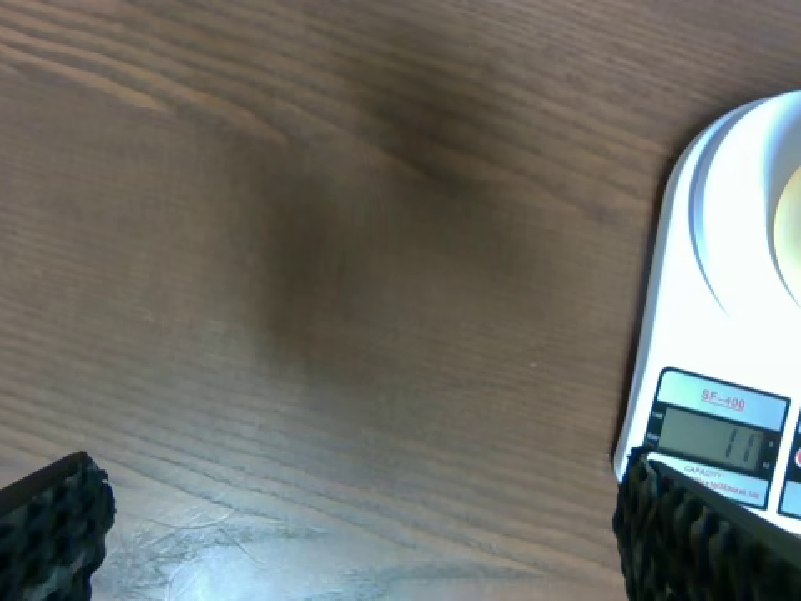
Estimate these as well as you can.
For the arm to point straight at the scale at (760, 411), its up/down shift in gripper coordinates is 8.9 centimeters down.
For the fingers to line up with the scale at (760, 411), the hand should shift 19.0 centimeters to the right.
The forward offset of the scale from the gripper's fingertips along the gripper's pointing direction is 13.8 centimeters.
